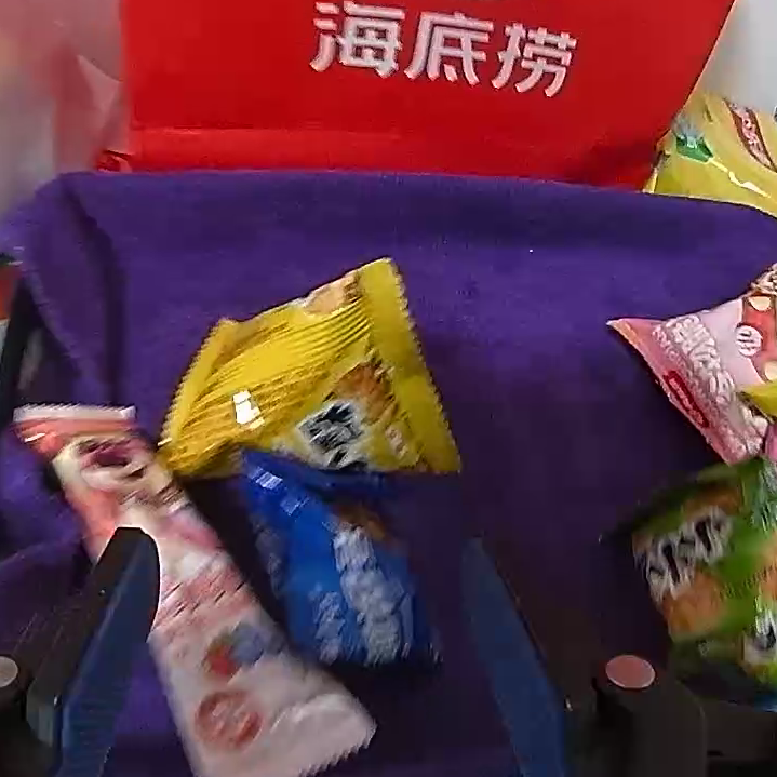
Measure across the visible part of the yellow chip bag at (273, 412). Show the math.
True span ~ 7.7 cm
Opposite edges: (161, 450), (423, 363)
Span in the image = sqrt((423 - 161)**2 + (450 - 363)**2) = 276 px
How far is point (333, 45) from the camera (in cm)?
20.7
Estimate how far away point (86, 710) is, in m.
0.08
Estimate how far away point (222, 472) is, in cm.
18.4
